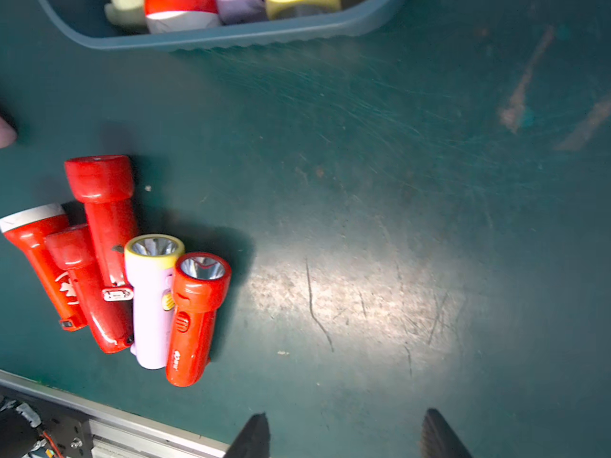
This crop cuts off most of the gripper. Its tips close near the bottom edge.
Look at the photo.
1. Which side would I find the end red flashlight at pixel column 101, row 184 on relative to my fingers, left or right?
left
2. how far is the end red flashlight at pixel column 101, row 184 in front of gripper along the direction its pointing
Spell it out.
twenty centimetres
